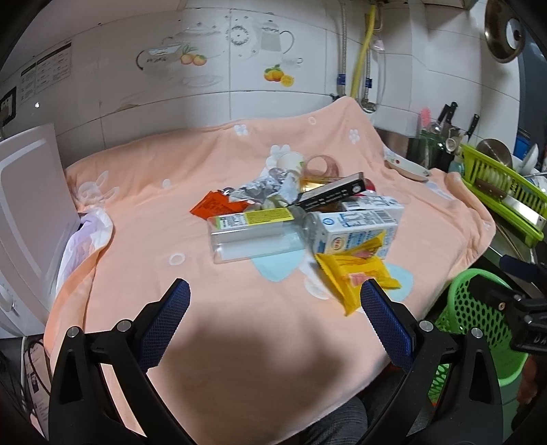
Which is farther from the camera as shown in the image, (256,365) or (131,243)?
(131,243)

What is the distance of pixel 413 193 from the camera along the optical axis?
455 mm

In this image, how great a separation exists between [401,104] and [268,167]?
62.4cm

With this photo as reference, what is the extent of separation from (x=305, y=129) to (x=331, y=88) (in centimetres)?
20.3

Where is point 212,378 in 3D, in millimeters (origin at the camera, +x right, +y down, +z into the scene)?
(-56, 142, 148)

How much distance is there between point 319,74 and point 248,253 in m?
0.602

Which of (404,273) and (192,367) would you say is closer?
(192,367)

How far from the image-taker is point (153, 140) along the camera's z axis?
0.400 metres

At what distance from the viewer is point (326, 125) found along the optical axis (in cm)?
58.9

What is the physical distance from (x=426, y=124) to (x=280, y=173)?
75.1 cm

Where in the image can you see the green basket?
(479, 308)

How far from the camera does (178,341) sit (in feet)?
0.579

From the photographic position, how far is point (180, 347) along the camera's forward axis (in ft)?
0.562

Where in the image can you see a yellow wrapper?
[352, 274]

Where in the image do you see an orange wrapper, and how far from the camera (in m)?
(215,207), 0.371 m

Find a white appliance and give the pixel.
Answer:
(24, 212)

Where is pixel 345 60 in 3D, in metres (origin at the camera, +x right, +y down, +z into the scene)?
(0.242, -0.550, 0.529)

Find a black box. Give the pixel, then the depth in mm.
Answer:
[332,193], 288 mm

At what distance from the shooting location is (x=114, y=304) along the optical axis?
7.82 inches

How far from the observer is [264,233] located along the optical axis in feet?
0.931

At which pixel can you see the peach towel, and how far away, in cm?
[144, 192], 42.4 cm

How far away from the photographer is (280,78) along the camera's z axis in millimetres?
497
